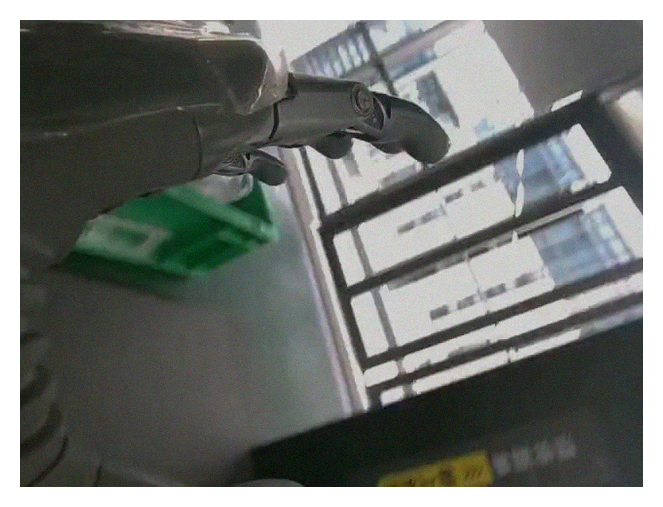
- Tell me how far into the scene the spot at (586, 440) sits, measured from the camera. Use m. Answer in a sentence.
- I'd say 0.271 m.
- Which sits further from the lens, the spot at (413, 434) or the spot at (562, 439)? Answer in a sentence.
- The spot at (413, 434) is farther.
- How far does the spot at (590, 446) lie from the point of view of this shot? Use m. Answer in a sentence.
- It's about 0.269 m away.
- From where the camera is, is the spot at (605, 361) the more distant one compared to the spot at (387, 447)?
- no
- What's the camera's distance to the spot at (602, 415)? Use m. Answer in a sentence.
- I'd say 0.271 m.
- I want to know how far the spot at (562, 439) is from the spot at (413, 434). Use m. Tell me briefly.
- Just about 0.105 m.
